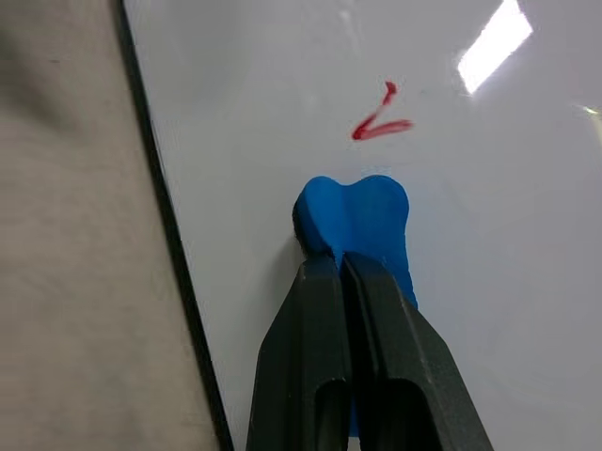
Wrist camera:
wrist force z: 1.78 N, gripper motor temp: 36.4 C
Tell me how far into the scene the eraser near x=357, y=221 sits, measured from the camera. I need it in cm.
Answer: 11.7
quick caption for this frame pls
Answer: A black gripper holds a blue block against a glossy white board with a red mark on it.
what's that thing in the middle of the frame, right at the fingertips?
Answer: It's a blue, soft-looking block with a notched end, like a sponge or eraser.
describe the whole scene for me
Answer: A black two-fingered gripper comes in from the bottom, holding a blue block over a glossy white board. There's a small hooked red mark on the board just above the block and a bright light reflection at the upper right. A dark edge runs down the left side of the board, with a blurry beige surface beyond it.
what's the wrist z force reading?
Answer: Wrist z force is 1.78 N.
